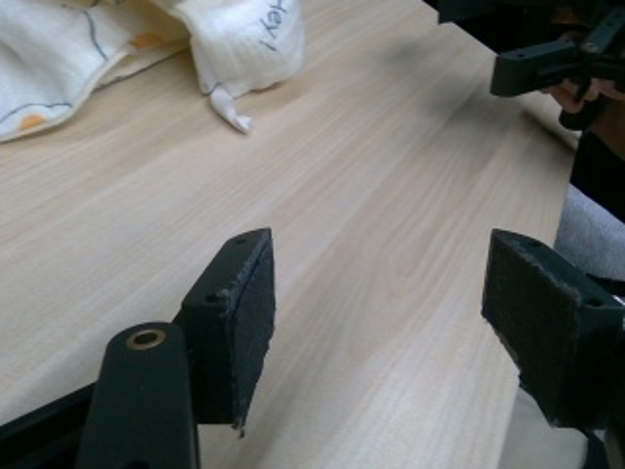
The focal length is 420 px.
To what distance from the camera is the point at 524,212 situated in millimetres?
260

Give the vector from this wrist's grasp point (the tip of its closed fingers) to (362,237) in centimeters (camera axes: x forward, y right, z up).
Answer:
(9.1, 0.6, 0.5)

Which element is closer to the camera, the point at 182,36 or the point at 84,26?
the point at 84,26

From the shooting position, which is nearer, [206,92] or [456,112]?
[206,92]

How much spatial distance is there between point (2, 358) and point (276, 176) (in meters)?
0.125

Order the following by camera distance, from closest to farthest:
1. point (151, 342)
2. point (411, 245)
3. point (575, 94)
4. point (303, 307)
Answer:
point (151, 342), point (303, 307), point (411, 245), point (575, 94)

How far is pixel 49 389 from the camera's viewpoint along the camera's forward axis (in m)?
0.128

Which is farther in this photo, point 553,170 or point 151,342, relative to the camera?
point 553,170

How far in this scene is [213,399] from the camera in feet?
0.240

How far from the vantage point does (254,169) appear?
0.678ft

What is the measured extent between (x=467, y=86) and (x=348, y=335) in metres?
0.258

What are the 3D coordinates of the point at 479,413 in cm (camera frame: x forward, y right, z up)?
(16.6, 6.8, -7.2)

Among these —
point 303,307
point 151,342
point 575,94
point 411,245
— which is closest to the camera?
point 151,342

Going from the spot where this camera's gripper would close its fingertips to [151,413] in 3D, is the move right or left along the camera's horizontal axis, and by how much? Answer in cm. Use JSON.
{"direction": "left", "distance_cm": 3.8}

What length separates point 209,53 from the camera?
19.5 cm

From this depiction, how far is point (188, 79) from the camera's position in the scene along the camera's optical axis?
229mm

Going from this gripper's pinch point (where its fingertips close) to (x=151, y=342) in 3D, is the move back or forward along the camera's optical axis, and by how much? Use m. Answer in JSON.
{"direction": "back", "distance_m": 0.041}

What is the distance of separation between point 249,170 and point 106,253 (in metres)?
0.074

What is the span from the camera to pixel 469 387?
17.1 centimetres

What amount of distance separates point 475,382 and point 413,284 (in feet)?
0.163

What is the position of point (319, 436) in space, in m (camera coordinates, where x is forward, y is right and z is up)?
(0.143, 0.002, -0.068)

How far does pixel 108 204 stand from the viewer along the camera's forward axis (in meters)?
0.170

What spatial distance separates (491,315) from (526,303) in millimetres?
15

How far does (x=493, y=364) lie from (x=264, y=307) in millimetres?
136

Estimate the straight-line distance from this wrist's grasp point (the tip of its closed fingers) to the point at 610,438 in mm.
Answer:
61

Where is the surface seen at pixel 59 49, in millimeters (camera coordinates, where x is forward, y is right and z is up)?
(175, -101, 74)

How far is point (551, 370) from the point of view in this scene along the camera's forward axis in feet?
0.233
